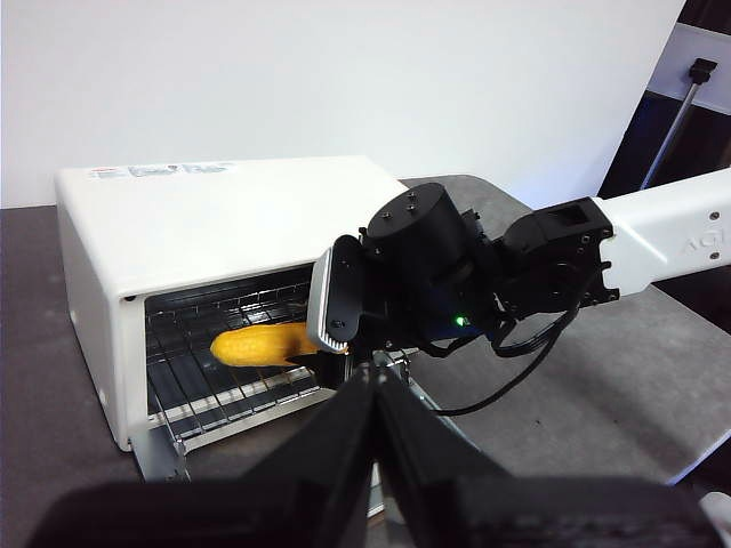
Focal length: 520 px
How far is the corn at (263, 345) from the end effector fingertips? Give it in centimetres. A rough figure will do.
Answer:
31 cm
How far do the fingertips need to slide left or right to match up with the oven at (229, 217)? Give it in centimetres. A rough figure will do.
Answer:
13 cm to the left
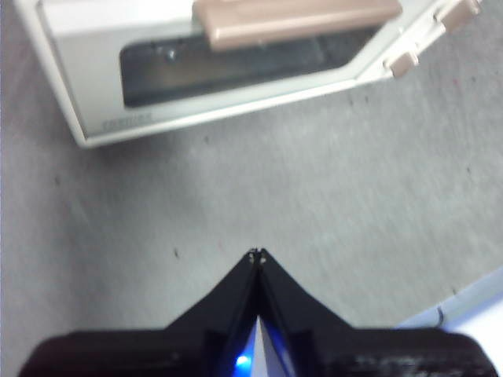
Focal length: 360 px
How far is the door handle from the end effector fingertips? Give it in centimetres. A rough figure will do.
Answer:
15 cm
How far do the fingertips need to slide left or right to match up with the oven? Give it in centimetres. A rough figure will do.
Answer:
8 cm to the left
